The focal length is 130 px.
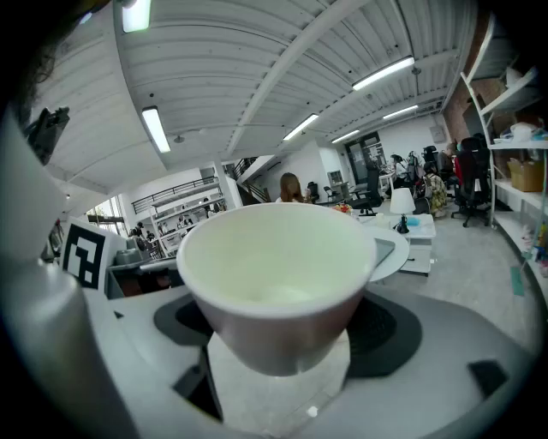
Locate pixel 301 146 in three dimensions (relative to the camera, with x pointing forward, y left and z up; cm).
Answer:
(496.1, -100.5, 303.6)

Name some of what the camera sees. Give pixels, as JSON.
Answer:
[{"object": "cup", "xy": [278, 275]}]

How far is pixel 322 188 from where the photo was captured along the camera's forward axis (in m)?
5.057

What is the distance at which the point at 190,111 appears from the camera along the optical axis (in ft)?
5.205

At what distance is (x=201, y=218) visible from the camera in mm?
3062

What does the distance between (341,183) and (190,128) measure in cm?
511.2

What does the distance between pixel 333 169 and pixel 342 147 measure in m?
1.364

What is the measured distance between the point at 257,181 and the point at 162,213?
12.902 feet

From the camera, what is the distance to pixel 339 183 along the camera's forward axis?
4.935 metres

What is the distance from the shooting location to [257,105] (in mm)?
1864

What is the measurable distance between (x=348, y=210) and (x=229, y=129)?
323.6 centimetres

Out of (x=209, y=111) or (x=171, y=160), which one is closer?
(x=209, y=111)

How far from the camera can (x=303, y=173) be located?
534.1cm

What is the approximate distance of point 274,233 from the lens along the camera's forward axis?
0.107m

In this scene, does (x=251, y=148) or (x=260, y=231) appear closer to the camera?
(x=260, y=231)

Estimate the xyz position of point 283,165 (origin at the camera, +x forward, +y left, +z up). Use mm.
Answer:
(5677, -279, 2464)

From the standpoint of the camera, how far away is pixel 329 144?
16.005ft
